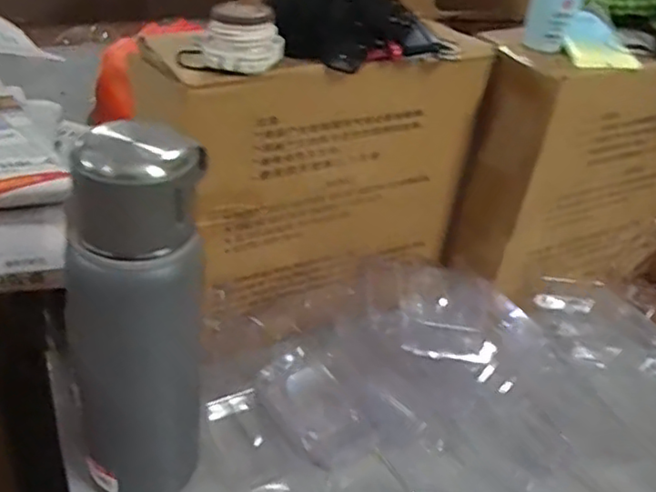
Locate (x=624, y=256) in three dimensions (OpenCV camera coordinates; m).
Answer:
(0.329, 0.010, 0.735)

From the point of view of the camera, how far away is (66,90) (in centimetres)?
100.1

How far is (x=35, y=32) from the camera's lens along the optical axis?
132.2 centimetres

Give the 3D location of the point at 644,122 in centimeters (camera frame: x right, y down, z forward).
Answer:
(28.7, -11.3, 59.8)

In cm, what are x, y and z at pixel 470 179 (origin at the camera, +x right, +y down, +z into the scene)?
(13.7, -6.4, 62.2)

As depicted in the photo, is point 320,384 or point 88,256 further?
point 320,384

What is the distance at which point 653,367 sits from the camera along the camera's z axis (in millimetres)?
647

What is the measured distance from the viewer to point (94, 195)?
1.040 feet

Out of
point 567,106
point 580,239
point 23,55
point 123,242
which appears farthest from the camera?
point 23,55

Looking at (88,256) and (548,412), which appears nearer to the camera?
(88,256)

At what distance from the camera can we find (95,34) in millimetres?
1222

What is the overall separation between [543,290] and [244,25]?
397 mm

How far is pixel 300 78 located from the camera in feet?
1.527

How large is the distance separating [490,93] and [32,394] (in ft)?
1.724

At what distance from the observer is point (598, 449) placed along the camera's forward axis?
561 mm

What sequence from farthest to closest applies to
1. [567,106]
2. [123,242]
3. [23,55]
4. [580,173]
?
[23,55]
[580,173]
[567,106]
[123,242]

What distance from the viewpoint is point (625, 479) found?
1.766ft

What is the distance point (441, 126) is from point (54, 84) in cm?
68.0

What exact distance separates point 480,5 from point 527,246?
317mm

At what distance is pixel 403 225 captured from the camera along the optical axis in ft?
2.012

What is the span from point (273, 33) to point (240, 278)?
8.20 inches

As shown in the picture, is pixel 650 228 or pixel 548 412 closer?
pixel 548 412

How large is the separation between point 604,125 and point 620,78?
43mm
